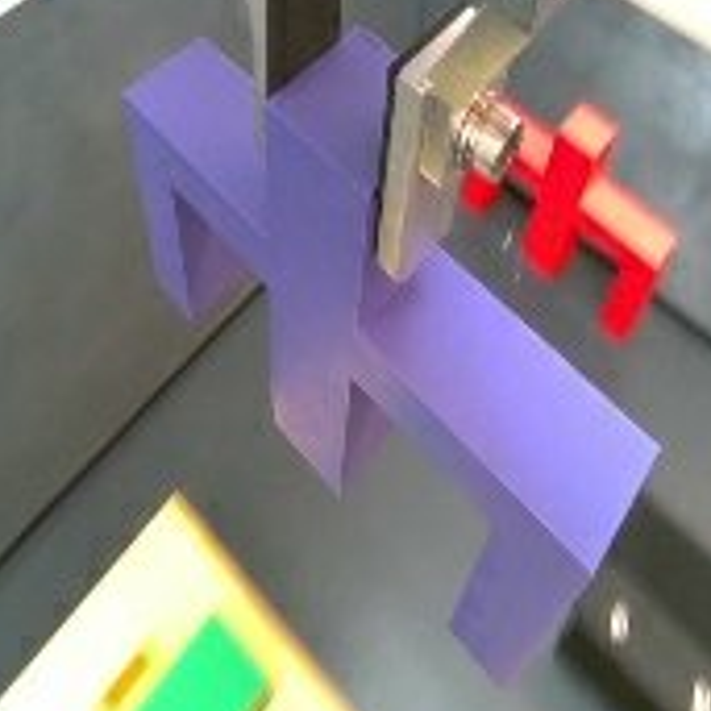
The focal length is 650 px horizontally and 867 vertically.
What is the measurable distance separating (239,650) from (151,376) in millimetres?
184

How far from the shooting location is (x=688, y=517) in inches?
17.62

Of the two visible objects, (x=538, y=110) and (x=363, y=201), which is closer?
(x=363, y=201)

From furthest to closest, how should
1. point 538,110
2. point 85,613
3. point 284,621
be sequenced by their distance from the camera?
point 538,110 > point 284,621 > point 85,613

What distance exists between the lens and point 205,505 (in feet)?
1.388

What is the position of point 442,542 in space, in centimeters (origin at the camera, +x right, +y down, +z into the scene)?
(5.5, 8.9, 42.7)

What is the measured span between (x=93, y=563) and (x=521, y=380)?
1.076ft

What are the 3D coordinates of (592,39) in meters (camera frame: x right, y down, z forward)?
(0.195, -0.196, 0.541)

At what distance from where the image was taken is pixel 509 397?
0.156 metres

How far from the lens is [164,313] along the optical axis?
44.5 cm

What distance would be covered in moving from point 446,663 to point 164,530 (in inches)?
6.88

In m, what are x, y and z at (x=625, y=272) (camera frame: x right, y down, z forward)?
(0.191, -0.045, 0.475)

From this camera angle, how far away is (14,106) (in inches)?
14.89

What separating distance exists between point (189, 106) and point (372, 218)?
8.5cm

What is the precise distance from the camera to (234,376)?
46.7cm

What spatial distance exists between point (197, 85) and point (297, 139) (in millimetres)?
72

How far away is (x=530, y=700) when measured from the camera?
389mm

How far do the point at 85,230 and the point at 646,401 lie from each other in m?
0.402

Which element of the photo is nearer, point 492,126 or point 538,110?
point 492,126

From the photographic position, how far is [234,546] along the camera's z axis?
41.3 centimetres

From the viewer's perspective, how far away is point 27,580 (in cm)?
39.2

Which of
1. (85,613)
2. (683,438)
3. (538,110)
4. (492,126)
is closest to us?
(492,126)

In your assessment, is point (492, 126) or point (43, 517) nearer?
point (492, 126)
